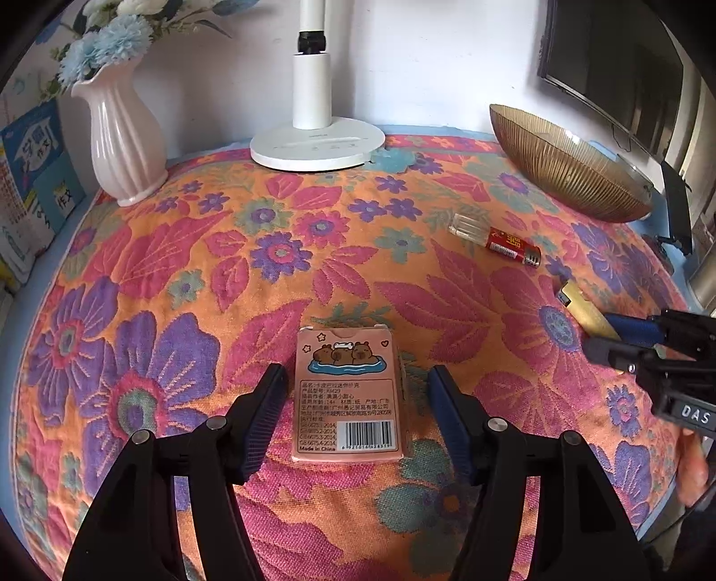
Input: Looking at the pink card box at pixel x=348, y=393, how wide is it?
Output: Probably around 4.9 cm.
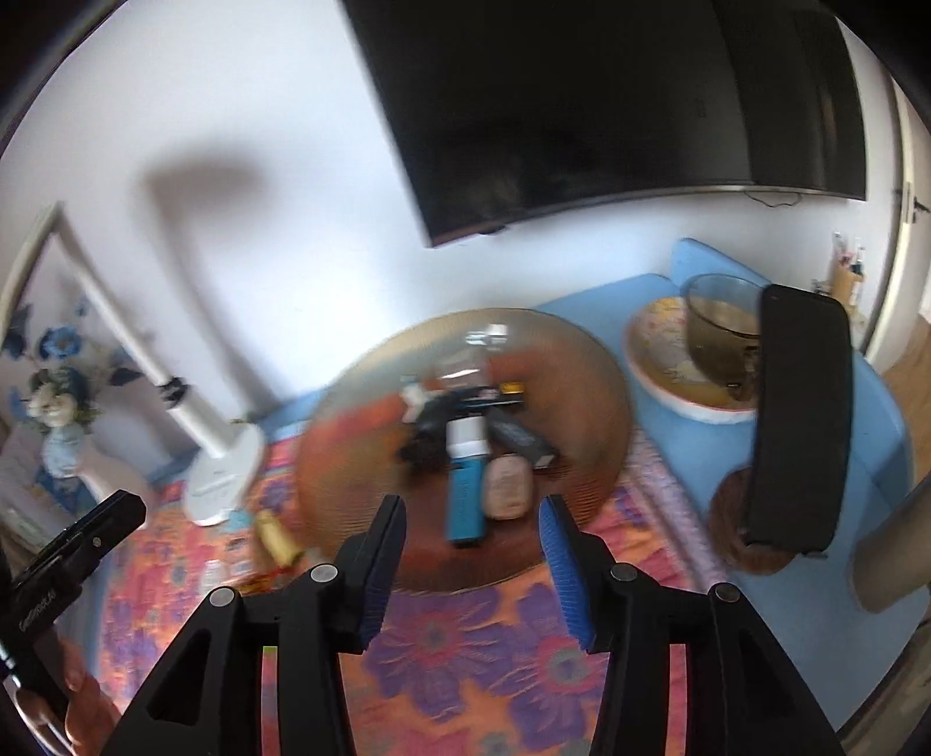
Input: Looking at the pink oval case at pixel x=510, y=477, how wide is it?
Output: Probably around 4.0 cm.
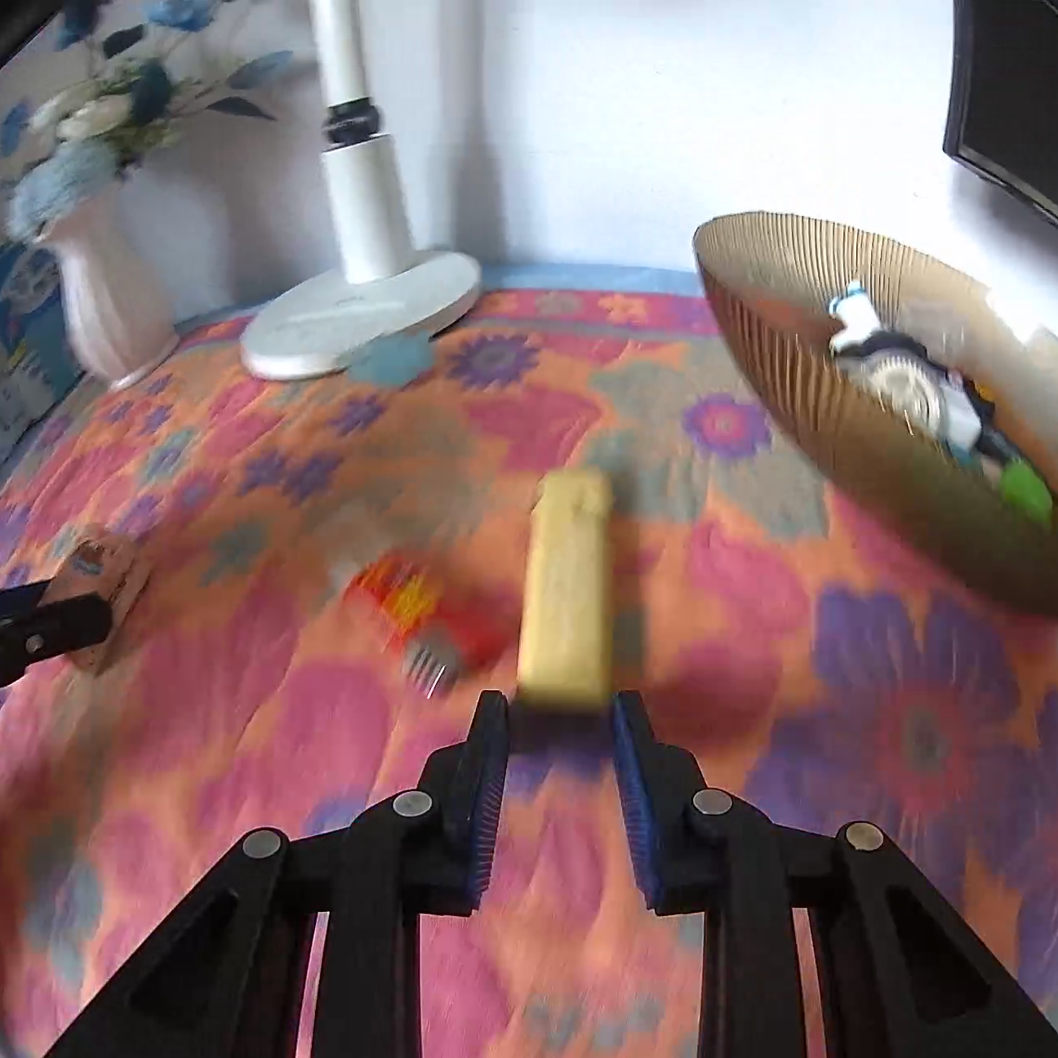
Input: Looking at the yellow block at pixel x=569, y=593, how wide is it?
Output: Probably around 2.4 cm.
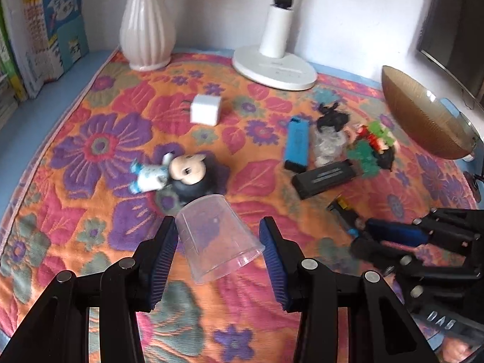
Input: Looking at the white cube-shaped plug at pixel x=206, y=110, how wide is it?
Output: Probably around 3.3 cm.
